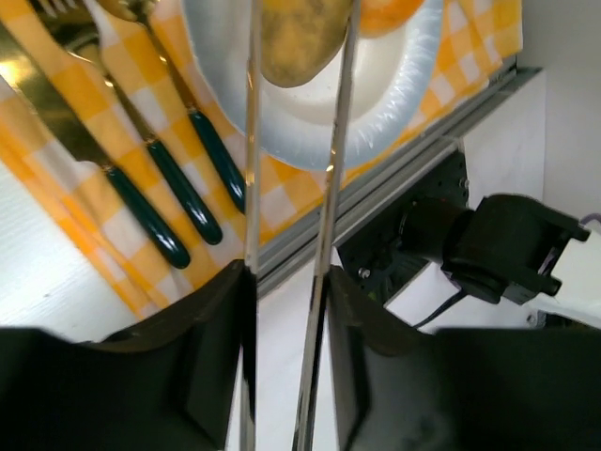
(1) Compare the plate at column 392, row 63 and the yellow checked cloth at column 481, row 28: which one is closer to the gripper's fingertips?
Options: the plate | the yellow checked cloth
Solution: the plate
(2) Keeping the yellow checked cloth at column 481, row 28 where it is, which way must the knife at column 23, row 75 be moved to reach it, right or left?
Options: left | right
Solution: right
(3) Moving 20 centimeters along the pointing direction, do the gripper's fingertips overshoot the knife at column 23, row 75?
Options: No | Yes
Solution: Yes
